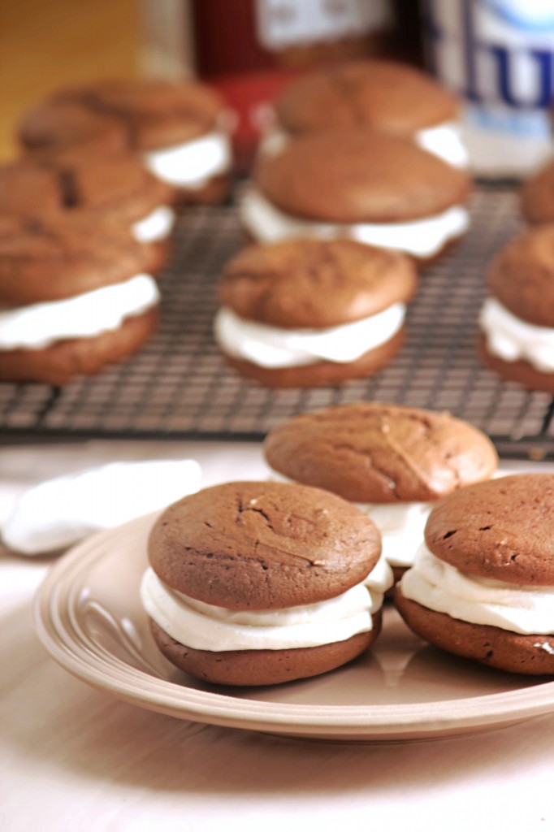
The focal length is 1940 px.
What would a ruler say the cracked cookie top near (380,452) is, lengthwise, in centimeters? Roughly is fine. Use a full sentence. The longest measurement of the cracked cookie top near (380,452) is around 8 cm.
What would a ruler say the cream oozing from cookie near (266,623) is, lengthwise, in centimeters? Roughly is fine. Use a full sentence. The longest measurement of the cream oozing from cookie near (266,623) is around 7 cm.
the round cookie near (263,584) broader than 20 cm no
